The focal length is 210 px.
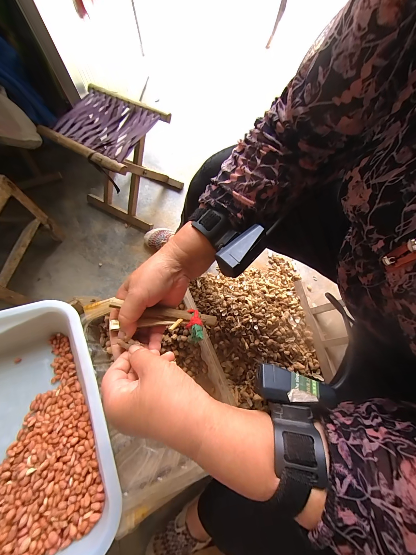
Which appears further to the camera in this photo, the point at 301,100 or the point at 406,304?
the point at 301,100

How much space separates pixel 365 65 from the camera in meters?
0.161

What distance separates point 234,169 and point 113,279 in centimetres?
64.0

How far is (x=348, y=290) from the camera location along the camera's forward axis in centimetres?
30.5

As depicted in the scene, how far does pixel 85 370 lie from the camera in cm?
35.7

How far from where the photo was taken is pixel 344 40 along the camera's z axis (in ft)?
0.541

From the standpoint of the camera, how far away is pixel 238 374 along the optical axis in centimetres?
62.2

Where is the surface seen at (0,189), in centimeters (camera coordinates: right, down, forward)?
(-58.4, -24.7, 60.1)

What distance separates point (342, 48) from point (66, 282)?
843mm

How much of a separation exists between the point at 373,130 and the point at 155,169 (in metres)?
1.027

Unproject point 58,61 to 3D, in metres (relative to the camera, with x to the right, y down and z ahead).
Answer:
(-0.443, -0.642, 0.632)

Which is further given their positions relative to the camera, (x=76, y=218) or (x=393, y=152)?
(x=76, y=218)

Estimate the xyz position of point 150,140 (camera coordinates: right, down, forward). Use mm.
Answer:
(-245, -581, 905)

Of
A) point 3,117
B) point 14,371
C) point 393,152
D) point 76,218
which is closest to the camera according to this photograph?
point 393,152

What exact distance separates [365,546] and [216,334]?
0.492 meters

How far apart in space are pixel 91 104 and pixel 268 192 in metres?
0.769

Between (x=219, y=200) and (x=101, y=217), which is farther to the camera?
(x=101, y=217)

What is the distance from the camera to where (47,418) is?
369 millimetres

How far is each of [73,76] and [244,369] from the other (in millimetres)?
2032

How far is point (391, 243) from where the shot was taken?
0.185 m

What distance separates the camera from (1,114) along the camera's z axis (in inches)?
25.87

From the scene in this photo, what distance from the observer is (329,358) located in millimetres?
641

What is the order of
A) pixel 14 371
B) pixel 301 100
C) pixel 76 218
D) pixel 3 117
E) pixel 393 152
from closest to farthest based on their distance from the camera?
pixel 393 152 → pixel 301 100 → pixel 14 371 → pixel 3 117 → pixel 76 218
